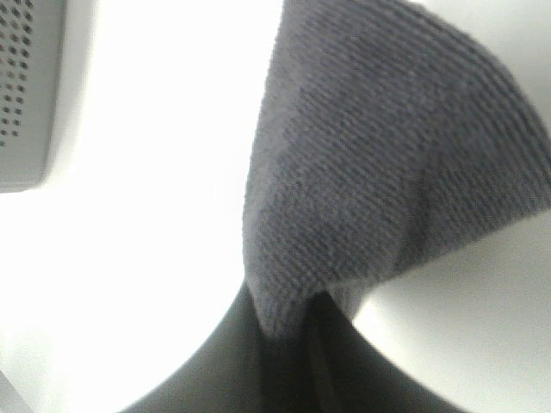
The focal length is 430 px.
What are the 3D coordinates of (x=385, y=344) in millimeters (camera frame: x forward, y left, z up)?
(268, -68, -95)

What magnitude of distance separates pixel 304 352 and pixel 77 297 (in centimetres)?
39.1

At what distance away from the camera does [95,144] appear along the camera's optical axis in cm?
39.9

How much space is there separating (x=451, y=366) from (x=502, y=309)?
0.045 metres

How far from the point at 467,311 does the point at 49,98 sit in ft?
1.278

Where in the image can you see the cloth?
(387, 164)

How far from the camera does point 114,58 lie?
0.378 metres

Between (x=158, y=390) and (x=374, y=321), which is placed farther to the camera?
(x=374, y=321)

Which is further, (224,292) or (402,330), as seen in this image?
(224,292)

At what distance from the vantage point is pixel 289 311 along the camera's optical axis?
0.097 metres

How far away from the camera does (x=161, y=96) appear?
1.163 ft

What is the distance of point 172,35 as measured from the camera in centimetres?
34.3

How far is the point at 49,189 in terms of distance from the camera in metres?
0.437

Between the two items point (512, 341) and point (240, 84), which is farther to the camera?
point (240, 84)

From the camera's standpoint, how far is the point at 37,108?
15.74 inches

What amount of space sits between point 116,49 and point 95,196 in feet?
0.439

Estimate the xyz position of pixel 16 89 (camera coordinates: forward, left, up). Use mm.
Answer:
(373, 222, 88)

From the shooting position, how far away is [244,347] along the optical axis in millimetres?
80
